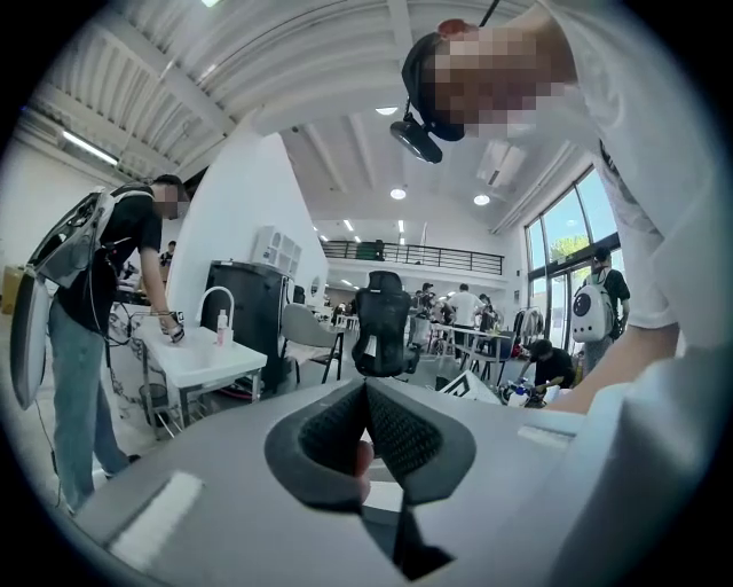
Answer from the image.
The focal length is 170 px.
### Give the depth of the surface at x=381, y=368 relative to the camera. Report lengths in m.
1.237 m

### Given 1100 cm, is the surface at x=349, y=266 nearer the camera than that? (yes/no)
Yes

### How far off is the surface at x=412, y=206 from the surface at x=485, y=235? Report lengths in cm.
286.6 cm

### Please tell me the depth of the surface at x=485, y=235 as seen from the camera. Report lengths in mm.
5432 mm

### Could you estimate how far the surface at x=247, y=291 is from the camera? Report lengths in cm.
111.2 cm

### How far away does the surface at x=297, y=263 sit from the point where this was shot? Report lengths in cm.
320.2 cm

